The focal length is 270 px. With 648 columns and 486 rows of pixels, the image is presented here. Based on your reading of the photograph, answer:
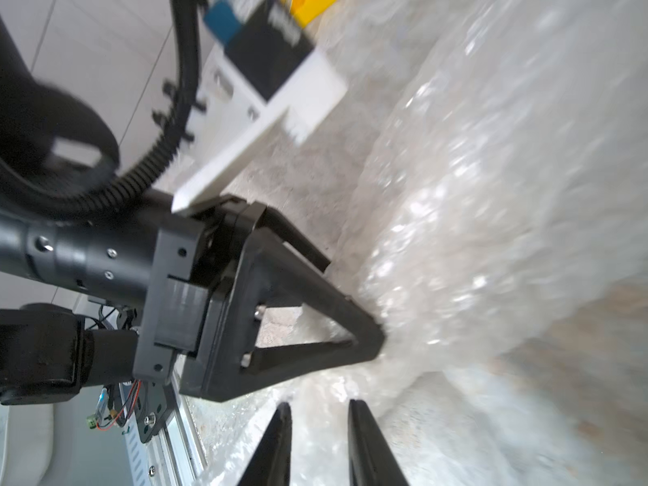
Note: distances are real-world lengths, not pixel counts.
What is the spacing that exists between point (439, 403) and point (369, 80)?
0.781 feet

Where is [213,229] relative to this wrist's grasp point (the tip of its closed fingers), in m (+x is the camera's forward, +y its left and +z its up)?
(0.027, 0.049, 0.060)

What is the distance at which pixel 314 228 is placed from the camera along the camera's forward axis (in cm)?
24.2

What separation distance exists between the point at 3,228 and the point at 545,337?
0.255 metres

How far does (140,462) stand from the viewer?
0.313 m

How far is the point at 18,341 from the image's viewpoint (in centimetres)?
24.6

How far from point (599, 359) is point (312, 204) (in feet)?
0.667

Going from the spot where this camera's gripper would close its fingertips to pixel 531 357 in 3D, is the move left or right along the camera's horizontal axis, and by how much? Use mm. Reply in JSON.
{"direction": "right", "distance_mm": 107}

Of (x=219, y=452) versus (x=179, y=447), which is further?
(x=179, y=447)

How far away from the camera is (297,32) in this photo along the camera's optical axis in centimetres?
12.0

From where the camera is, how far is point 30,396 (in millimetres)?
252

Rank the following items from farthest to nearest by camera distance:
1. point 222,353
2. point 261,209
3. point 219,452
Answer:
point 219,452 > point 261,209 > point 222,353

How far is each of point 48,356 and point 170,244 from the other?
0.289m

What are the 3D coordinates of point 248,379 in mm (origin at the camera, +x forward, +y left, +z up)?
(114, 32, -54)

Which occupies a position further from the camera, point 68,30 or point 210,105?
point 68,30

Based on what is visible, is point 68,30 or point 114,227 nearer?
point 114,227

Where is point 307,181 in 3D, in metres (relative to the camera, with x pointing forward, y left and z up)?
(0.261, 0.016, 0.054)

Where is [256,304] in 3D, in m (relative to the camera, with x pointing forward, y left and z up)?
(0.108, 0.027, -0.023)

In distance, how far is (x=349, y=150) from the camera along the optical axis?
9.41 inches

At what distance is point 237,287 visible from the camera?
0.103 m

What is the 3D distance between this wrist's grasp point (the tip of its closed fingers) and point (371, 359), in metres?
0.059

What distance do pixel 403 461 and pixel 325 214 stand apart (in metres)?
0.172

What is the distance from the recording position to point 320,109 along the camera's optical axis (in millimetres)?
123

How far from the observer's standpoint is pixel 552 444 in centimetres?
12.7

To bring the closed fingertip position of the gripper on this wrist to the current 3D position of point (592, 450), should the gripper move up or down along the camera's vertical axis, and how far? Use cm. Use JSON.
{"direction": "down", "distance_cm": 3.2}

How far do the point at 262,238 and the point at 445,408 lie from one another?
139mm

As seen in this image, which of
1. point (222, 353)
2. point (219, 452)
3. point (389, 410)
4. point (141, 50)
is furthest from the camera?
point (141, 50)
